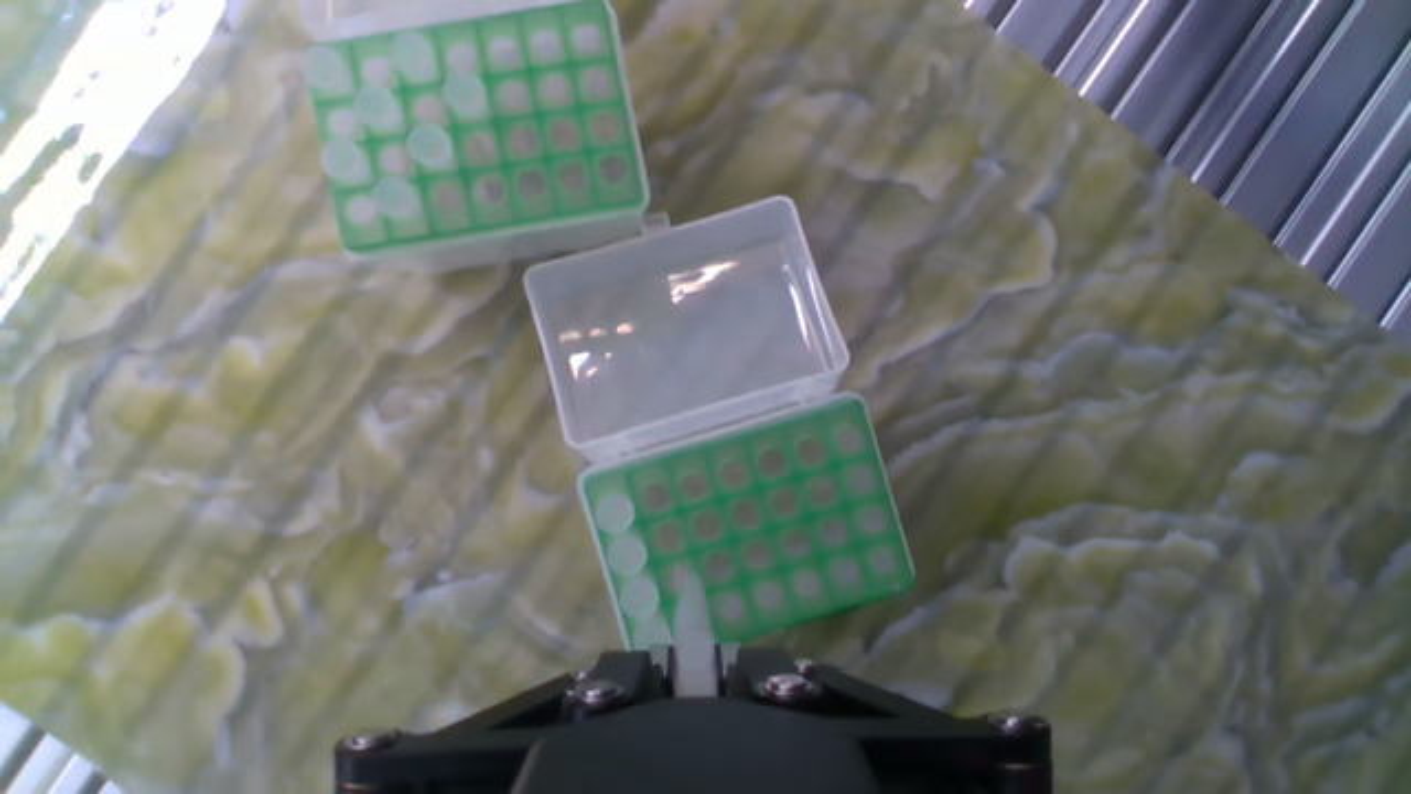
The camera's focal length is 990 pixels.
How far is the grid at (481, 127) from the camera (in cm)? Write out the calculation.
Actual size ≈ 12.0 cm
Endpoints: (320, 154), (627, 104)
Size in the image = √((627 − 320)² + (154 − 104)²) = 311 px
Depth = focal length × actual size / size in the image = 990 × 12.0 / 311 = 38.2 cm
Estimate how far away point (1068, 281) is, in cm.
55.2
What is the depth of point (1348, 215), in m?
0.566
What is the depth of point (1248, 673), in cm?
56.4
